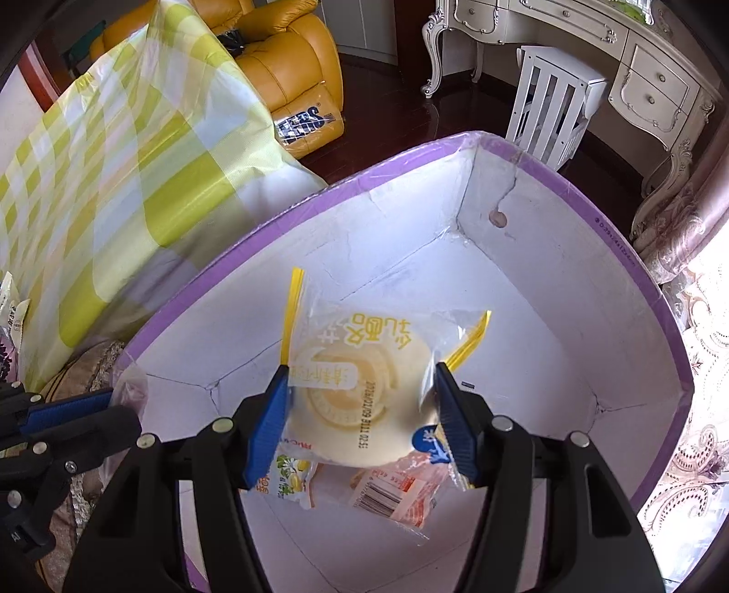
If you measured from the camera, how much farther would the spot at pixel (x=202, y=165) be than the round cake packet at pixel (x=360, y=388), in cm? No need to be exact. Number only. 4
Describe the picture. A gripper holds a round, pale snack in a clear wrapper over an open box with smaller packets inside, in a room with a checked cloth, a leather seat and an ornate table.
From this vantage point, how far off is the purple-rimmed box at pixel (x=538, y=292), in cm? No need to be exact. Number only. 21
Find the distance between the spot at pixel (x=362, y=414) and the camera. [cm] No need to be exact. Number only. 10
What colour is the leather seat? Mustard yellow-orange
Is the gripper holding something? Yes, it is holding a wrapped snack packet.
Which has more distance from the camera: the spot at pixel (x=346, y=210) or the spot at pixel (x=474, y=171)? spot at pixel (x=474, y=171)
